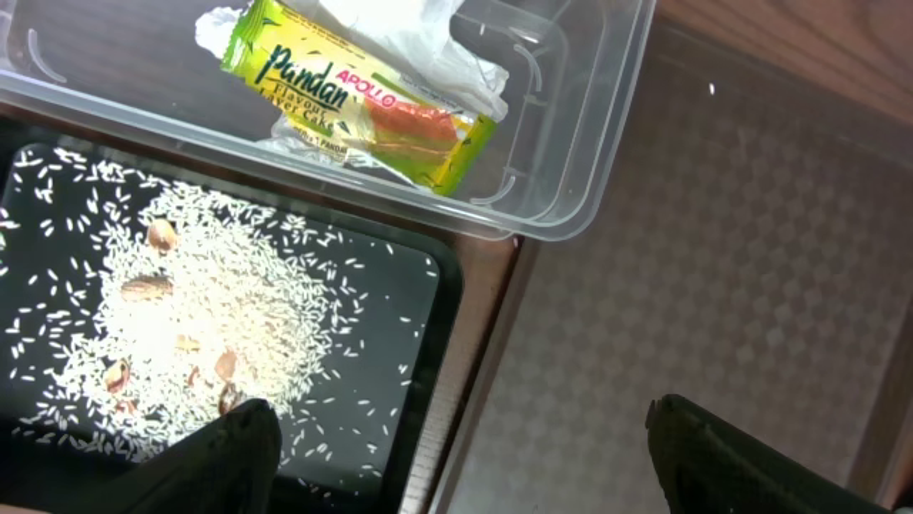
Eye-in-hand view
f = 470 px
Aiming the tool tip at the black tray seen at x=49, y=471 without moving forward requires 9.4 in to the left and 6.2 in down.
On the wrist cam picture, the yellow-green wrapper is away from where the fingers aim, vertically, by 1.5 in up.
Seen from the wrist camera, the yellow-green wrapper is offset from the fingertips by 2.2 in to the left.
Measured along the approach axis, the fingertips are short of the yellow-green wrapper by 7.3 in.
